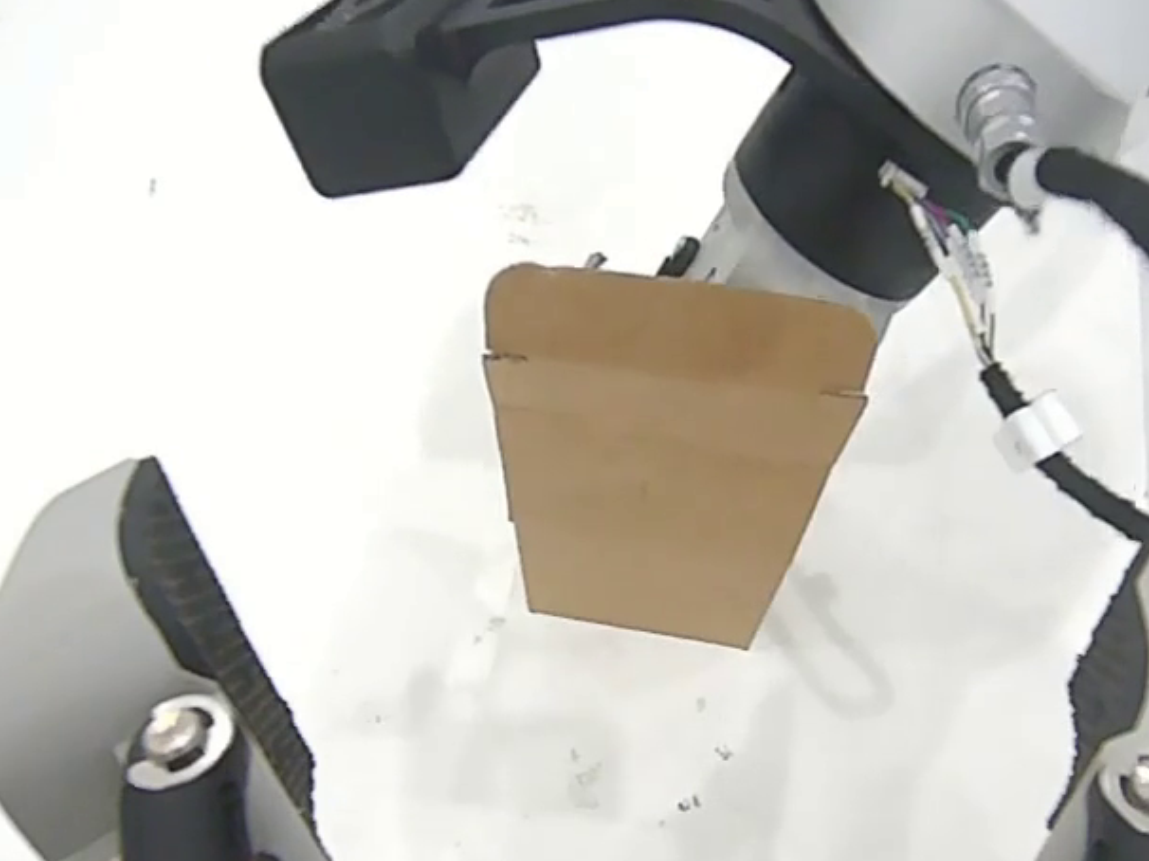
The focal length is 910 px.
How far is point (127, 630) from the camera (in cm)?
8.2
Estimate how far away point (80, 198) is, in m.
0.394
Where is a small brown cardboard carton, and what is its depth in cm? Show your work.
Location: (674, 427)
Opposite edges: (497, 427), (823, 481)
Apparent span = sqrt((823 - 497)**2 + (481 - 427)**2) = 330 px
Actual span ~ 7.7 cm
Depth = focal length * actual span / apparent span = 910 * 7.7 / 330 = 21.2 cm
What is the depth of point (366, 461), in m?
0.346
